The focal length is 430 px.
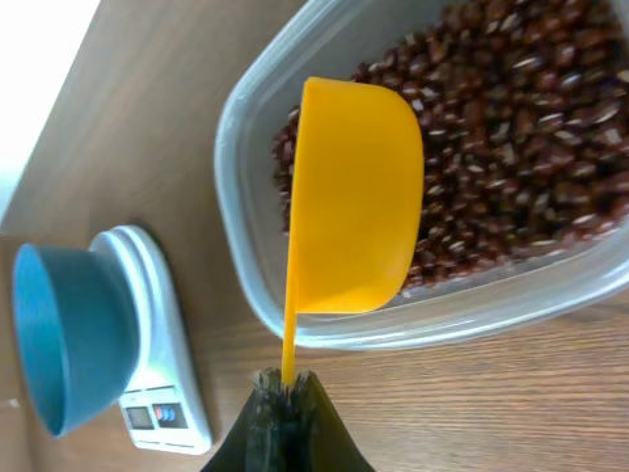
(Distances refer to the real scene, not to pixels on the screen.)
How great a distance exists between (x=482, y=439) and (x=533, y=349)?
2.02 inches

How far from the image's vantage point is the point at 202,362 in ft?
1.193

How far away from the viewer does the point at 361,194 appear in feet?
0.339

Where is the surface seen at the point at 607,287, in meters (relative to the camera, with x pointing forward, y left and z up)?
(0.098, -0.066, -0.012)

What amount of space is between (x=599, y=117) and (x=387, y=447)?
19.0cm

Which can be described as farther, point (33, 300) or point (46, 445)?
point (46, 445)

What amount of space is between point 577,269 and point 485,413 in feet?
0.388

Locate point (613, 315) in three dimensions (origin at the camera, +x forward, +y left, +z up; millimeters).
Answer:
(158, -108, -29)

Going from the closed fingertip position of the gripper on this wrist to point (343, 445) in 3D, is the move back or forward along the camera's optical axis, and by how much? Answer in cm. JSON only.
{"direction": "back", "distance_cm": 3.2}

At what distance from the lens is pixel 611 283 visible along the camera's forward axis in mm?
97

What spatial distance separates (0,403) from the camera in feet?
3.091

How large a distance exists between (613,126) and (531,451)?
13.6 cm

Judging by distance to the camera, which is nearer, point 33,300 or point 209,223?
point 209,223

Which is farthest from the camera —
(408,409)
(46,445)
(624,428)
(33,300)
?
(46,445)

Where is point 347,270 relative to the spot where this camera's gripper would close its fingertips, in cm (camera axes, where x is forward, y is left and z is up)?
(0.9, -1.3, 2.6)

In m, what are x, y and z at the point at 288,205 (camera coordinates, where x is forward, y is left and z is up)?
(0.201, 0.012, 0.015)

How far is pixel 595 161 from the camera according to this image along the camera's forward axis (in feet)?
0.404

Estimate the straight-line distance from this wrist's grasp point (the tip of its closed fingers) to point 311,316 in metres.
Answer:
0.079

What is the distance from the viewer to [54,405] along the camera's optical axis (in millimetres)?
390

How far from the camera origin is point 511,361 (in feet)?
0.604

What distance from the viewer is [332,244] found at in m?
0.102

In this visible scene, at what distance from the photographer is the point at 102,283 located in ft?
1.128

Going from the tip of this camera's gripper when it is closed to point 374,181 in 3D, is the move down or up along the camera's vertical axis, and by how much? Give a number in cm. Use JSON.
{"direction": "up", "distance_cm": 4.8}

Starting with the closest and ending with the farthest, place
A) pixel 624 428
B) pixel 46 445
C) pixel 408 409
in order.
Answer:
pixel 624 428 < pixel 408 409 < pixel 46 445

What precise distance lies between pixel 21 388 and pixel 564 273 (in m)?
1.203

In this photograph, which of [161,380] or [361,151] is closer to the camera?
[361,151]

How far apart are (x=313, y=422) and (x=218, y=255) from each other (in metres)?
0.278
